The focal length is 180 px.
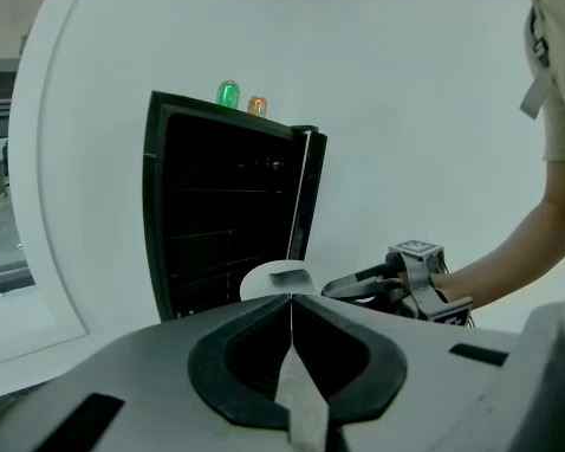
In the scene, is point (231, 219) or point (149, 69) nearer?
point (149, 69)

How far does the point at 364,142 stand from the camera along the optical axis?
643 mm

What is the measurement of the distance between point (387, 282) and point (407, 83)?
0.771 metres

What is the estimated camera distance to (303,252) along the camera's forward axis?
1.736ft

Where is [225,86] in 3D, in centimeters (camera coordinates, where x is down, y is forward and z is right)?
(-38.2, 39.9, -16.2)

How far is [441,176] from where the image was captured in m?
0.513

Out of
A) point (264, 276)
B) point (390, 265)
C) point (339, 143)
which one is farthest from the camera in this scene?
point (339, 143)

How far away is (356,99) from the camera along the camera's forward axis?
0.612 meters

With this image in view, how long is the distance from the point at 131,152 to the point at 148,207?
334 millimetres

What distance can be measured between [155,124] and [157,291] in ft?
1.058

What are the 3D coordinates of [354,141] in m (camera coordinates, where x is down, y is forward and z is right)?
(-0.352, 0.665, 0.300)

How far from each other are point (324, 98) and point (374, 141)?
306 mm

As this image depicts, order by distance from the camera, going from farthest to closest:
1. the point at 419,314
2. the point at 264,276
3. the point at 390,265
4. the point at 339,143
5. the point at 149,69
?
the point at 339,143
the point at 149,69
the point at 264,276
the point at 390,265
the point at 419,314

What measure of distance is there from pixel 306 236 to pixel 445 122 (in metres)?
0.672

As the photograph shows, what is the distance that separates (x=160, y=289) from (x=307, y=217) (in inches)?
15.66

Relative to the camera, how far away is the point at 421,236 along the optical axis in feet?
1.967

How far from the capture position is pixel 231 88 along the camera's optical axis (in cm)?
40.3

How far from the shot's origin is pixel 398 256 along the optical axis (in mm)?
228

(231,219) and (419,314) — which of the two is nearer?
(419,314)

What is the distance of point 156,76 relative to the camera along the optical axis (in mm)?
373

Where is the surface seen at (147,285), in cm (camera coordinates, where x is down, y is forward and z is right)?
(24.9, 61.2, -54.3)

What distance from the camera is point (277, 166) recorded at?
1.552ft
